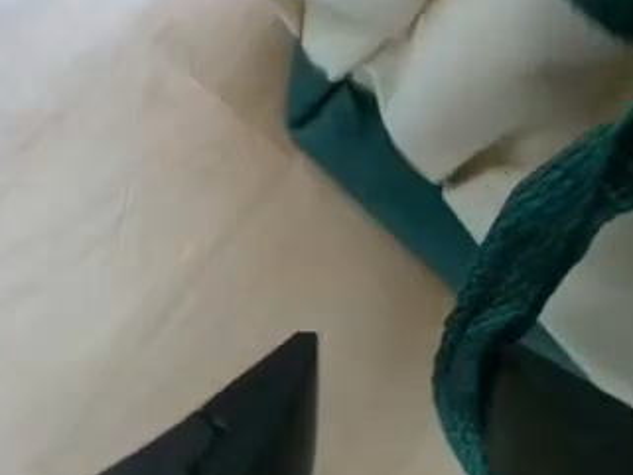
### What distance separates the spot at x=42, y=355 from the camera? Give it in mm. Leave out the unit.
124

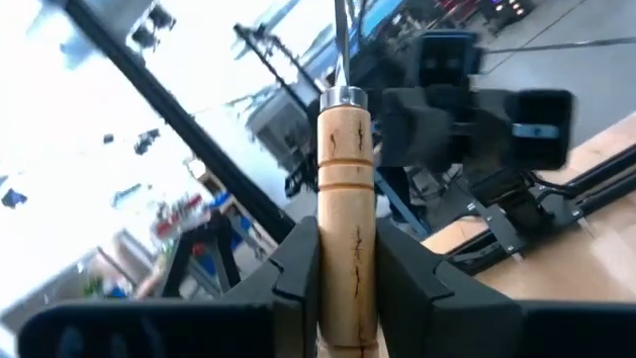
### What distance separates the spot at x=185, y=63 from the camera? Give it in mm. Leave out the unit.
3816

